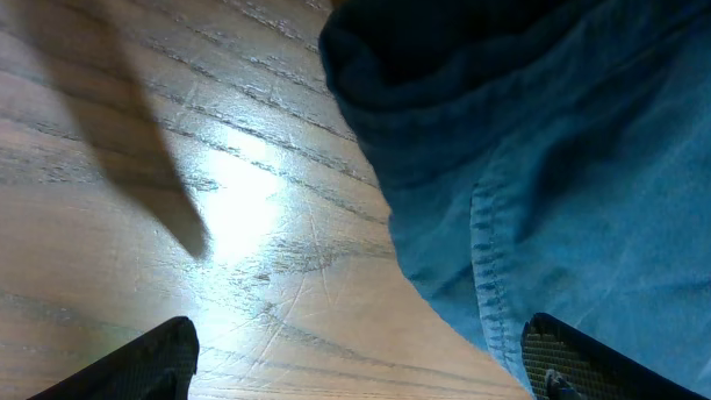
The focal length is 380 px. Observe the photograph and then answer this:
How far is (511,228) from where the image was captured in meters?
0.112

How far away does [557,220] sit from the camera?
4.43 inches

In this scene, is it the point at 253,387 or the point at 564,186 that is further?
the point at 253,387

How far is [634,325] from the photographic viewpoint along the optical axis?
0.164 meters

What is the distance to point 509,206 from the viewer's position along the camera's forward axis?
0.107 metres

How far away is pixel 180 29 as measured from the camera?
0.226 ft

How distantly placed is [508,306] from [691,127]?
75 millimetres

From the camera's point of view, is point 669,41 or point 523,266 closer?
point 669,41

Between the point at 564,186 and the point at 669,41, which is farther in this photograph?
the point at 564,186

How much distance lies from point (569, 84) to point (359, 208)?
60 mm

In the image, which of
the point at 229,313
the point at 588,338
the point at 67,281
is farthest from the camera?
the point at 229,313

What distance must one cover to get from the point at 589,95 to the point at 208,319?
127 mm

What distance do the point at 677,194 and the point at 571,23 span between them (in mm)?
75

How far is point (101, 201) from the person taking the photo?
0.088 metres

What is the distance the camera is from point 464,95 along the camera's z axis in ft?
0.276

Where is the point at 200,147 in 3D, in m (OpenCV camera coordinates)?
(-0.035, -0.012, 0.084)

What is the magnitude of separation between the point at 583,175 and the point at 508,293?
48 mm

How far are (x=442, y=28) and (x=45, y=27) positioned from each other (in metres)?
0.072

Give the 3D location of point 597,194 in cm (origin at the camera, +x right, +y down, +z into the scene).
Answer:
(7.1, -0.2, 10.8)

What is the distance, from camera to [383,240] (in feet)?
0.375

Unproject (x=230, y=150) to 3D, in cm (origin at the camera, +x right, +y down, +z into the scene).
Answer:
(-2.8, -1.1, 8.6)

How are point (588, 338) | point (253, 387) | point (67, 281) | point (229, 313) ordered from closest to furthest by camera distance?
point (588, 338) → point (67, 281) → point (229, 313) → point (253, 387)

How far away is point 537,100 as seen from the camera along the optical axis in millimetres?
89
